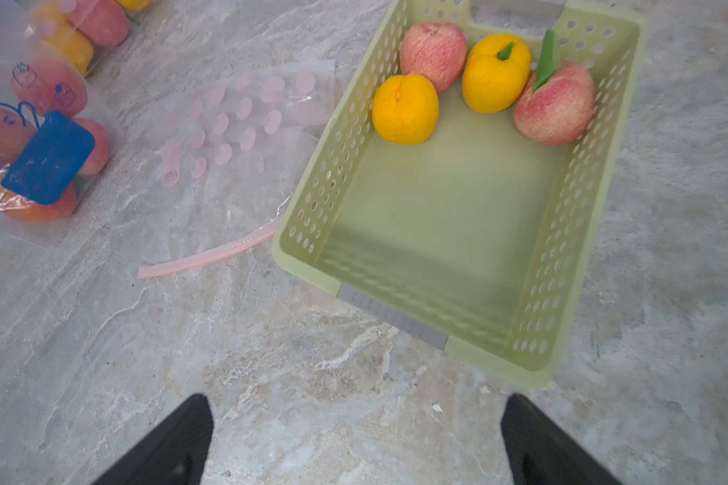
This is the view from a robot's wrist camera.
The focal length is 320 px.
Prompt: Where does the yellow fruit lie vertically with respect to the gripper's line of approach, according to the wrist camera (centimetres)?
Response: Up: 7.7 cm.

Prompt: How far away is the pale green basket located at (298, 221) from the hand's fingertips (centimetres)?
Response: 19.4 cm.

Prompt: What is the projected distance from the fingertips to the yellow fruit along the approach direction (centimetres)?
Response: 27.9 cm.

